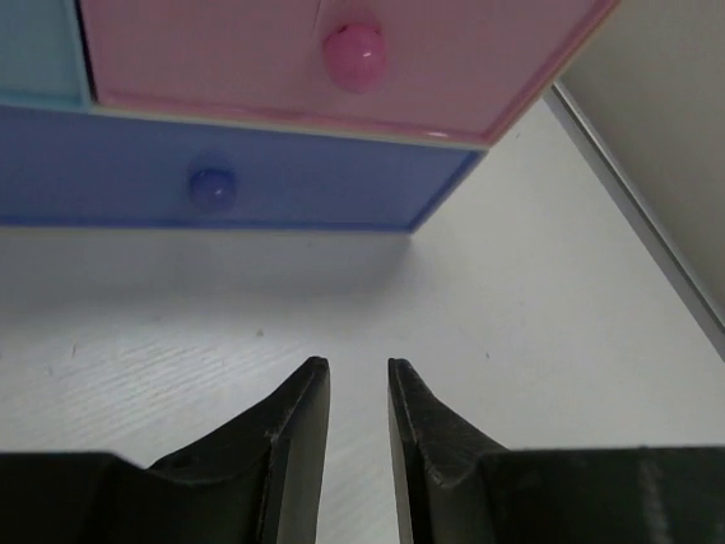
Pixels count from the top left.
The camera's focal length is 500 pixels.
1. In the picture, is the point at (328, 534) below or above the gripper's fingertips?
below
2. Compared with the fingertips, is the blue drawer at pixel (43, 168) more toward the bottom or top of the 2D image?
top
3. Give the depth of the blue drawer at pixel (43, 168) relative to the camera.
7.0 inches
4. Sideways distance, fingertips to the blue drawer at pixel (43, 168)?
4.5 inches to the left
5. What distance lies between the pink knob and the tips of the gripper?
3.7 inches
